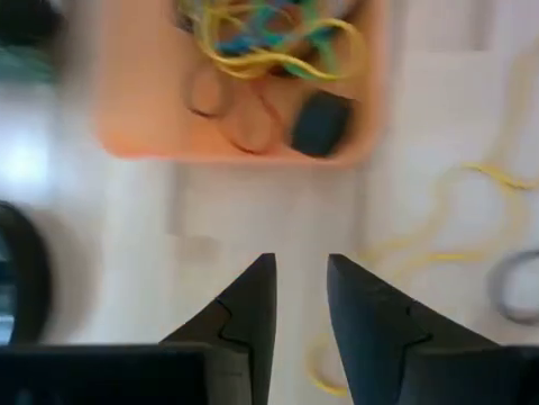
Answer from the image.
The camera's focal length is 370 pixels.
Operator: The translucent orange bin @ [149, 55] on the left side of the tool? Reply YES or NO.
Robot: YES
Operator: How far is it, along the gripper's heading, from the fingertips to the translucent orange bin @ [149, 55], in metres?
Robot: 0.12
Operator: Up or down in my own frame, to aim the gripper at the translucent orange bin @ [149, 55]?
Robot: up
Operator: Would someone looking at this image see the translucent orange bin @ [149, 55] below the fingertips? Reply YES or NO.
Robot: NO
